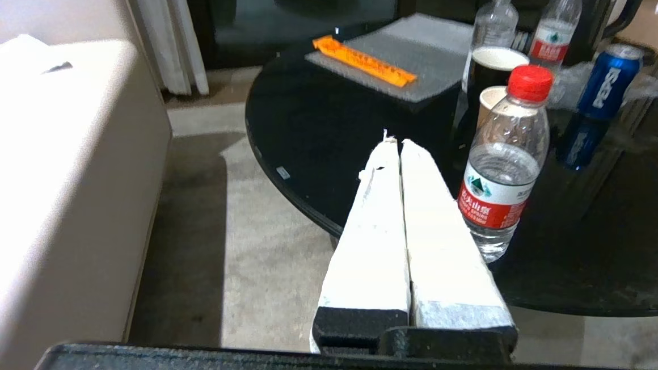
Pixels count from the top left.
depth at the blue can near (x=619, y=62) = 23.0 inches
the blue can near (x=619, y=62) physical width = 2.4 inches
